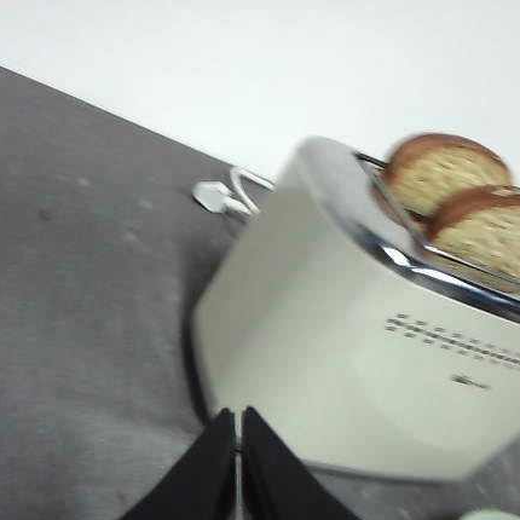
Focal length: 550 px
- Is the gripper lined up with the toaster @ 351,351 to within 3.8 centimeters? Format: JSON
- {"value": false}
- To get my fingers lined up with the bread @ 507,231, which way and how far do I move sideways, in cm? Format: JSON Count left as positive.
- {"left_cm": -15.1}
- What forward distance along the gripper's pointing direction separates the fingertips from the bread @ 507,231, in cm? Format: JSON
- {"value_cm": 20.1}
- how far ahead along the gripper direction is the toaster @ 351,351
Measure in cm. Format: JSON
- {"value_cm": 16.9}
